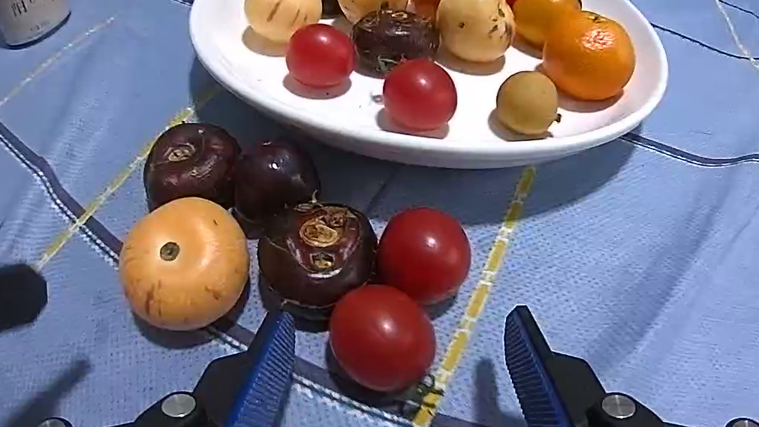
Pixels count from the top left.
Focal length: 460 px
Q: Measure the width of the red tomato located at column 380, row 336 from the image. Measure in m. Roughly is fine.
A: Best guess: 0.03 meters.
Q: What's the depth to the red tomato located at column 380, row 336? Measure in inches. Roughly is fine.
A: I'd say 5 inches.
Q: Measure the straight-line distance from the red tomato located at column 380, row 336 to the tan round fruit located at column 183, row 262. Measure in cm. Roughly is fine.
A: Just about 6 centimeters.
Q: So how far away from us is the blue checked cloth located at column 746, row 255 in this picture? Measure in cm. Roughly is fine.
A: Close to 17 centimeters.
